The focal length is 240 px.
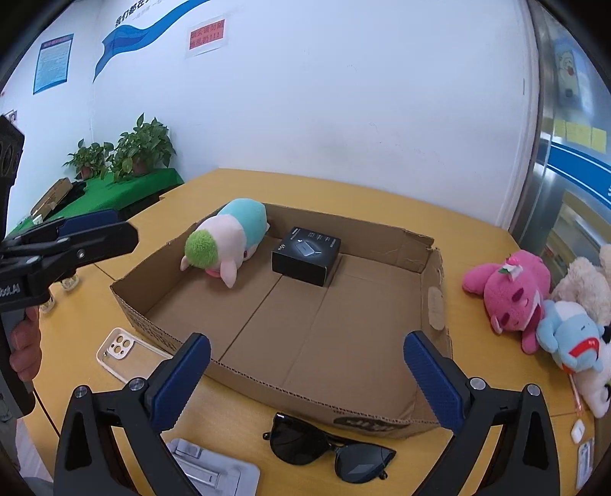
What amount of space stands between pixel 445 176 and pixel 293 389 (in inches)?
33.08

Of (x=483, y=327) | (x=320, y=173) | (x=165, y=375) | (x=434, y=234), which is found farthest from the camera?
(x=320, y=173)

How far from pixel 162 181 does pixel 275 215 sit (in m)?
0.999

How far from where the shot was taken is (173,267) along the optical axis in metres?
0.363

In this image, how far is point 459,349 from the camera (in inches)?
11.68

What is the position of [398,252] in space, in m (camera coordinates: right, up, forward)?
(0.182, 0.024, 0.435)

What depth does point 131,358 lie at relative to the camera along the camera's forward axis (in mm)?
255

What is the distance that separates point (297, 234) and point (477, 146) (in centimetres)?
74.0

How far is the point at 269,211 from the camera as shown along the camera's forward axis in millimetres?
488

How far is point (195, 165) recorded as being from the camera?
1.075 metres

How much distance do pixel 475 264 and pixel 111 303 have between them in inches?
32.25

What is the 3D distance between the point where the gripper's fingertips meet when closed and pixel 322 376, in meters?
0.172

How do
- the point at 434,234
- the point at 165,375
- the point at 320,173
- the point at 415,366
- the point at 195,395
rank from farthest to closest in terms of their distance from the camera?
the point at 320,173, the point at 434,234, the point at 195,395, the point at 415,366, the point at 165,375

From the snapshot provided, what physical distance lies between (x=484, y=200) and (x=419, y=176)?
0.936 ft

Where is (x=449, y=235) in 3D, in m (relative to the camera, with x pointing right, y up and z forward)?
(0.423, 0.087, 0.593)

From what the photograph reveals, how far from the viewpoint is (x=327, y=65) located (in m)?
0.620

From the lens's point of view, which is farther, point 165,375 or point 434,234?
point 434,234

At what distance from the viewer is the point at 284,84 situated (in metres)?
0.713

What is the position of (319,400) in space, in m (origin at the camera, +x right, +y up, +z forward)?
(0.016, -0.157, 0.240)

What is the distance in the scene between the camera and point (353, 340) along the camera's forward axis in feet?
1.022

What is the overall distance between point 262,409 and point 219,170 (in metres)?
1.043

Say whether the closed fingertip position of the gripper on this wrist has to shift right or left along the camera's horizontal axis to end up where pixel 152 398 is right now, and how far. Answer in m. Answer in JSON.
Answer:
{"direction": "left", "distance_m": 0.051}

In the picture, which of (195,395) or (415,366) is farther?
(195,395)

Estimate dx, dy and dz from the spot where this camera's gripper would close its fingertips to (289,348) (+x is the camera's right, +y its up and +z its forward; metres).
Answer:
(-0.022, -0.075, 0.168)

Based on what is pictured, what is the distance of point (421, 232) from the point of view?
588 millimetres

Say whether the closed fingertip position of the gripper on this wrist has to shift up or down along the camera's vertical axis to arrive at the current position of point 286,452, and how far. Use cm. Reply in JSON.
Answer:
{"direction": "down", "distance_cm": 15.0}

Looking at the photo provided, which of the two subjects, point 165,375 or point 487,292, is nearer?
point 165,375
